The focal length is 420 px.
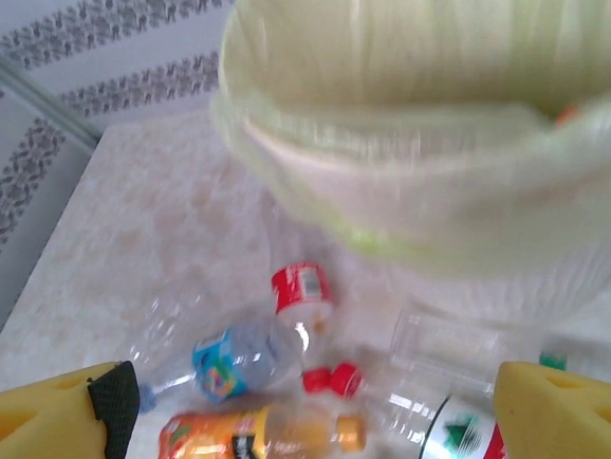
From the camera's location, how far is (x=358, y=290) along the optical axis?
0.465 meters

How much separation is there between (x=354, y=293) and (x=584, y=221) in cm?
30.4

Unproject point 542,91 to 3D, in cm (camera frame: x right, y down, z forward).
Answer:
(21.5, -12.5, 36.8)

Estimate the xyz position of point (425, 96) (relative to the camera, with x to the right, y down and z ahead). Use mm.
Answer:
(119, -131, 406)

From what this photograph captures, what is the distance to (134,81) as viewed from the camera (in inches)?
29.41

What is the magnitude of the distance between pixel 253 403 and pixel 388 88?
1.168 ft

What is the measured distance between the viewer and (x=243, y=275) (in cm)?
54.6

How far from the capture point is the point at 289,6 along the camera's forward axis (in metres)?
0.288

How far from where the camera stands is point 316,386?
39.4 centimetres

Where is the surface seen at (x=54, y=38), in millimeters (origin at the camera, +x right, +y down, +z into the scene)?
(-420, -320, 693)

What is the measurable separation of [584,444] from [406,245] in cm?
15.4

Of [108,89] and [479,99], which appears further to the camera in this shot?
[108,89]

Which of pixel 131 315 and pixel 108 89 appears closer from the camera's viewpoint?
pixel 131 315

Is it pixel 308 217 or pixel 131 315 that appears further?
pixel 131 315

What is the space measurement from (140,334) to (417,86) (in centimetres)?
47.2

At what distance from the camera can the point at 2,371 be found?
666 mm

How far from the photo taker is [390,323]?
1.417ft

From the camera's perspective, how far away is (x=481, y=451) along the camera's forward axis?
29.4 centimetres

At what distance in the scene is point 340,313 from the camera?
46.2cm

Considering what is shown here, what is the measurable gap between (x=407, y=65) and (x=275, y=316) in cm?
28.4

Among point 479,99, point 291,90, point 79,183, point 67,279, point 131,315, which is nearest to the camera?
point 291,90

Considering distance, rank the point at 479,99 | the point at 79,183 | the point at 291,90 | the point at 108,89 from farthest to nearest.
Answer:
the point at 79,183 > the point at 108,89 > the point at 479,99 > the point at 291,90

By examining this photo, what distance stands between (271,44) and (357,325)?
29.3 cm
